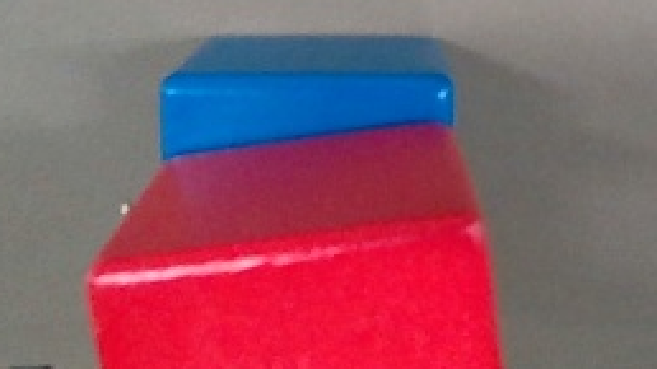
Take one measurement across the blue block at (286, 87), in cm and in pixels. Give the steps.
Real size ≈ 5.0 cm
Endpoints: (159, 103), (447, 69)
Apparent size = sqrt((447 - 159)^2 + (103 - 69)^2) = 290 px
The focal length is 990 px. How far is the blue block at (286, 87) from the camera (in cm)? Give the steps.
Depth = focal length * real size / apparent size = 990 * 5.0 / 290 = 17.1 cm
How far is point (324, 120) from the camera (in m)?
0.167
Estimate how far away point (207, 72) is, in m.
0.170
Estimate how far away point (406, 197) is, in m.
0.127
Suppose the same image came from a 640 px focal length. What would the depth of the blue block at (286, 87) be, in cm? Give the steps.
Depth = focal length * real size / apparent size = 640 * 5.0 / 290 = 11.0 cm
